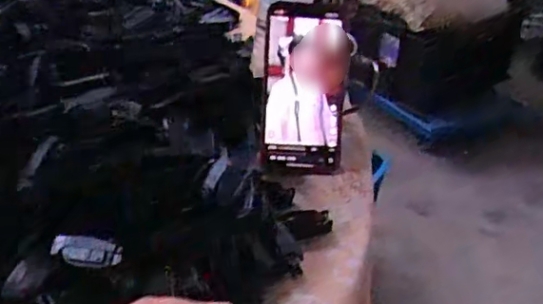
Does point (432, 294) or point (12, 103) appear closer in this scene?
point (12, 103)

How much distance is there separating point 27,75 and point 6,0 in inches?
3.67

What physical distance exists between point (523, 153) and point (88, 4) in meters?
1.28

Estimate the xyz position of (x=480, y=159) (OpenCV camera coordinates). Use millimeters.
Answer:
(553, 19, 1515)

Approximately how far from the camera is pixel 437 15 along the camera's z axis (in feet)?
4.95

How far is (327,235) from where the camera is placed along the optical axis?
0.46 meters

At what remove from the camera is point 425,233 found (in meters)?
1.61

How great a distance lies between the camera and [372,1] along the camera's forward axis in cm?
154.4

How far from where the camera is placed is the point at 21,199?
0.37 meters

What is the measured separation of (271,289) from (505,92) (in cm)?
127.7

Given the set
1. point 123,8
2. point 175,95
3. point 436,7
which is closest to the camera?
point 175,95

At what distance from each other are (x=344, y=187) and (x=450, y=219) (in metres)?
1.14

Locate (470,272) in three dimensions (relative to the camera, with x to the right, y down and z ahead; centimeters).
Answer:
(54.2, 32.8, 156.2)

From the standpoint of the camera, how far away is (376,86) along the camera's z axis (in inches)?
68.13

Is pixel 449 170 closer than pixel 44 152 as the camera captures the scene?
No

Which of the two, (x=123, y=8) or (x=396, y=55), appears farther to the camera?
(x=396, y=55)

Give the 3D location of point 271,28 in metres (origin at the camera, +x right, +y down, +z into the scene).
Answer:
(0.000, -0.114, 0.525)

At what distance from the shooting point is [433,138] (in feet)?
5.20

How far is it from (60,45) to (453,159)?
1271mm

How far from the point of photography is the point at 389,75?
169.6 centimetres

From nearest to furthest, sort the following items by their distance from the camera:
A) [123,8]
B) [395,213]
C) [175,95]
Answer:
[175,95]
[123,8]
[395,213]

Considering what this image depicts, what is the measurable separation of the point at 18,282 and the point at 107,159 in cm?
10.9

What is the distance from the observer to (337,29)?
52.8 centimetres
